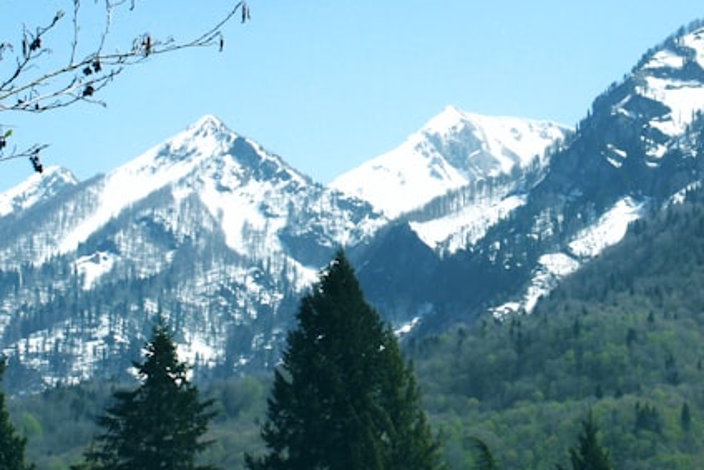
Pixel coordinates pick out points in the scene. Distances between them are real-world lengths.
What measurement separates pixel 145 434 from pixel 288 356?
3.36m

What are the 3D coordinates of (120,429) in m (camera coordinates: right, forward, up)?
(-4.83, 28.96, -4.07)

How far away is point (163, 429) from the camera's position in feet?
93.2

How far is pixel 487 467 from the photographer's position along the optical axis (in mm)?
32354

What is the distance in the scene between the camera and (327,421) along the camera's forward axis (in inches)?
1093

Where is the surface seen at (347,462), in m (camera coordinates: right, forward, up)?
(-0.03, 27.18, -4.59)

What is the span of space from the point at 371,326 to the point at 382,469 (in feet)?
10.0

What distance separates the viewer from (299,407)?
28.0m

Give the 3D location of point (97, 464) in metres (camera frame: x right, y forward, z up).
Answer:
(-6.03, 32.97, -5.45)

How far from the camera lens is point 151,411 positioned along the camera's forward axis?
28.4 meters

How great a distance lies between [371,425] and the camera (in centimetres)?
2723

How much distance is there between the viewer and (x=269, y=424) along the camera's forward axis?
1194 inches

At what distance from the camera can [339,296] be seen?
2780 centimetres

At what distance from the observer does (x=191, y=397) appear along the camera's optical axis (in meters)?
29.1

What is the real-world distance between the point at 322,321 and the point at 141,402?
13.6 ft
